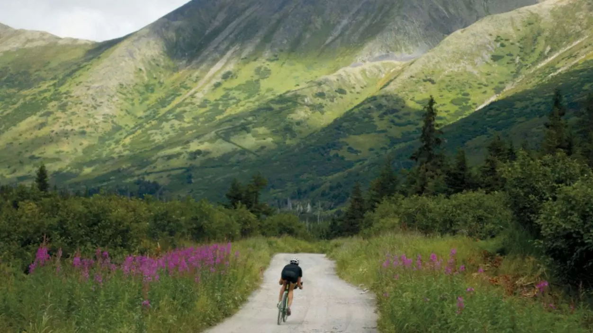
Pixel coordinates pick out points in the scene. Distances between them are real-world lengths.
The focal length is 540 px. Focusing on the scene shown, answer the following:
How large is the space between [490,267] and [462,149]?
164 ft

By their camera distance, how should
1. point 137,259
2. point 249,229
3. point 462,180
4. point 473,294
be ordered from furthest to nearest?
point 249,229 > point 462,180 > point 137,259 > point 473,294

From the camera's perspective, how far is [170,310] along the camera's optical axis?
12414mm

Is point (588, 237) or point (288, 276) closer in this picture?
point (588, 237)

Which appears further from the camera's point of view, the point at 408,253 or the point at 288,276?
the point at 408,253

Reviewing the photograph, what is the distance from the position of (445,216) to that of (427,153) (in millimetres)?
37290

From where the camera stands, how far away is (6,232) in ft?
53.2

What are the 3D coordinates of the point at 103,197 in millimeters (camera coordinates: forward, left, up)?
(23000, 8140, -1312)

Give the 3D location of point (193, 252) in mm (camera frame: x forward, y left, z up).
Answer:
(17625, 3353, -2800)

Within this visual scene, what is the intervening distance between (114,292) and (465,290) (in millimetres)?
7790

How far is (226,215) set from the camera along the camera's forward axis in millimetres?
55156

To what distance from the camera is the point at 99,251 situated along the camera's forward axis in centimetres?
1383

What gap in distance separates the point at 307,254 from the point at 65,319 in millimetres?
38426

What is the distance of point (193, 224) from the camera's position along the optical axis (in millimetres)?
46938

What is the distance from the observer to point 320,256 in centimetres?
4497

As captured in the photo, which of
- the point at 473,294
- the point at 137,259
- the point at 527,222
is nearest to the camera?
the point at 473,294

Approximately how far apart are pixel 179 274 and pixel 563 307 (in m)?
9.43

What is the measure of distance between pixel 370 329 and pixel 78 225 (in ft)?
34.7

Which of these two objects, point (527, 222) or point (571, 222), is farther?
point (527, 222)

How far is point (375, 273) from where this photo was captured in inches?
838

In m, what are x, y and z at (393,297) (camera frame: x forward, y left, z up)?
(14.55, -2.60, -3.52)

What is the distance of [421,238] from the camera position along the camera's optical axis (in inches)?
1012

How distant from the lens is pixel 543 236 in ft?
52.0
